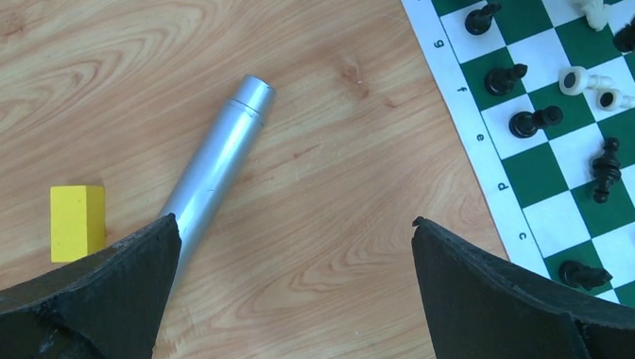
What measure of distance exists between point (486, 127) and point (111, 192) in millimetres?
270

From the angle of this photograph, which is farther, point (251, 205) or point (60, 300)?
point (251, 205)

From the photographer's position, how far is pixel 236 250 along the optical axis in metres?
0.285

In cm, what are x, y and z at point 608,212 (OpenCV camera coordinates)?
(20.2, 2.3, 29.1)

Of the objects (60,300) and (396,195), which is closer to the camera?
(60,300)

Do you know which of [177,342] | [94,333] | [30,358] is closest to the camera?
[30,358]

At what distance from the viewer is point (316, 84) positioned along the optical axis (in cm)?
29.3

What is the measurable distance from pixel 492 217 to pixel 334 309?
12.8 centimetres

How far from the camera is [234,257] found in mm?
285

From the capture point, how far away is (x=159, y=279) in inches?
4.92

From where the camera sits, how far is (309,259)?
0.286 meters

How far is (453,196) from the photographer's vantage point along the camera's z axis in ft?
0.955

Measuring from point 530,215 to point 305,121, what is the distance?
17.0 centimetres

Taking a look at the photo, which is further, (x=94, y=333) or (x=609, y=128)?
(x=609, y=128)

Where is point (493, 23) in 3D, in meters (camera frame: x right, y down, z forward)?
(0.126, -0.112, 0.297)

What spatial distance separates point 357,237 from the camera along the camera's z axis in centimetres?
28.8

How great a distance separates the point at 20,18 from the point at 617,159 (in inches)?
17.44

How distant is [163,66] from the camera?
0.954 feet

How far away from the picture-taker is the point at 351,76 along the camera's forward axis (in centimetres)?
29.4

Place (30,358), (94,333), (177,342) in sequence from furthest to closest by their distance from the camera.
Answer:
1. (177,342)
2. (94,333)
3. (30,358)

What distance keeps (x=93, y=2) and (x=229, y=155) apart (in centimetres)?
16.1

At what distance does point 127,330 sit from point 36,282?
2.6 cm

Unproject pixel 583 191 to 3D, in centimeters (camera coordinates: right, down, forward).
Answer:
(18.6, 0.8, 29.2)
